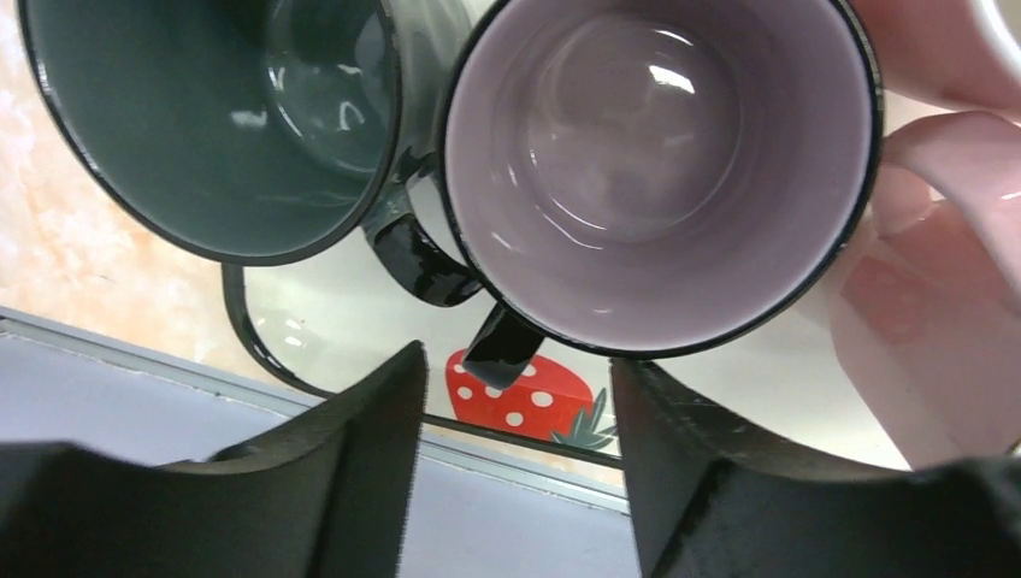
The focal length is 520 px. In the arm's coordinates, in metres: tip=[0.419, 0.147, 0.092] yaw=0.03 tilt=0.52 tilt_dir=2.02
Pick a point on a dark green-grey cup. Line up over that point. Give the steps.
Dark green-grey cup: at (242, 111)
Spot straight below the gripper: (520, 354)
Offset right in the picture: about -0.113 m
Offset up in the picture: about 0.062 m
Picture right, in the arm's axes = (cos(yaw), sin(yaw)) = (cos(0.03), sin(0.03)) = (1.000, 0.030)
Picture up, in the arm's axes = (-sin(yaw), cos(yaw)) = (-0.030, 1.000)
Move = offset right * picture right + offset up * picture up = -0.113 * (1.000, 0.030) + 0.062 * (-0.030, 1.000) = (-0.115, 0.059) m
Target = tip + move = (0.419, 0.147) + (-0.115, 0.059) = (0.304, 0.206) m
Length of the move = sqrt((-0.115)^2 + 0.059^2) = 0.129 m
Lined up already (within 0.02 m)? 0.129 >= 0.02, so no
